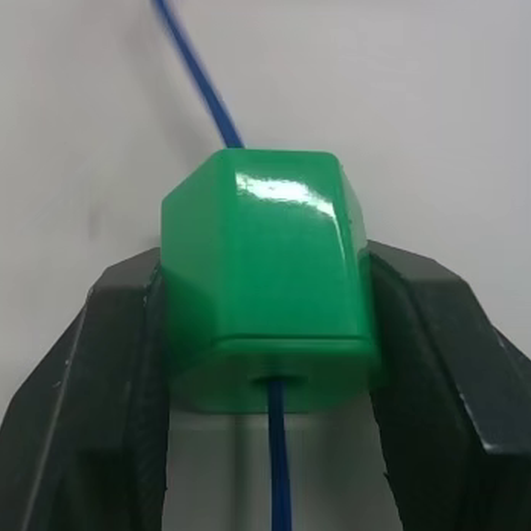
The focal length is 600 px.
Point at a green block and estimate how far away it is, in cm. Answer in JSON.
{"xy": [266, 264], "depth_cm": 7.9}
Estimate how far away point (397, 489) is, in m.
0.075
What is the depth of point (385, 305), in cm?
7.7
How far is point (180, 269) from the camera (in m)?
0.086
